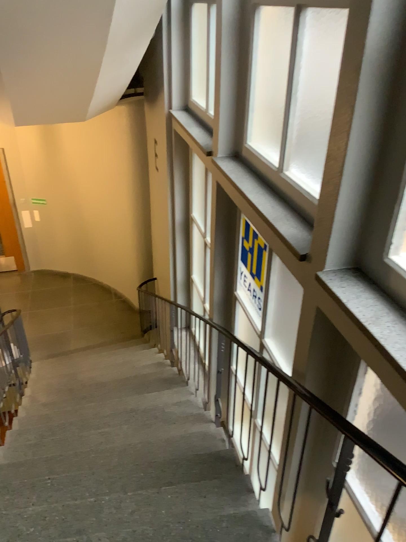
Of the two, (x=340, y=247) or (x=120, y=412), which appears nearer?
(x=340, y=247)

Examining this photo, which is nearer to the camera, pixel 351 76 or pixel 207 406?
pixel 351 76

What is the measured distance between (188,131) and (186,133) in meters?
0.05

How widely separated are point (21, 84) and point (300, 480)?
3603mm

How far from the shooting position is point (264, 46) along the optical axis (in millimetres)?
2760

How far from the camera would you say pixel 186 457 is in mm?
2902

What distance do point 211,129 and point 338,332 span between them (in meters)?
2.32

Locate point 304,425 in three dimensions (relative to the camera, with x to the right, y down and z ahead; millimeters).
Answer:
(534, 836, 2342)

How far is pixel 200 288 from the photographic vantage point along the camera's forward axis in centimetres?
414

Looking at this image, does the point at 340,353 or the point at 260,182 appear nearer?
the point at 340,353

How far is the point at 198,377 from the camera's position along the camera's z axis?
4.36 meters

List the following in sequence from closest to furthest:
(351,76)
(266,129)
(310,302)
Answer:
(351,76) → (310,302) → (266,129)

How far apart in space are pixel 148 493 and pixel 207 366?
1694mm

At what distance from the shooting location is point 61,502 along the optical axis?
2.53 meters

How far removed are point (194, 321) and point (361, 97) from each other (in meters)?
3.02

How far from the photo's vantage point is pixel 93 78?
3.81 meters

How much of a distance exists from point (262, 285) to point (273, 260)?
329 millimetres

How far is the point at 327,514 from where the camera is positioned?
1565 mm

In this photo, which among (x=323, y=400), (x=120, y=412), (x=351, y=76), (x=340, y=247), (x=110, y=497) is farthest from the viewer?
(x=120, y=412)

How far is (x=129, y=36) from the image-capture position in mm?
3266

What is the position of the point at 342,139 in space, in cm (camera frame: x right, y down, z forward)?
(51, -46, 164)

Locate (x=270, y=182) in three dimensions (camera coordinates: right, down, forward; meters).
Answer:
(0.42, -0.51, 2.74)

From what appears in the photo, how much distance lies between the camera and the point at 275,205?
8.13 ft
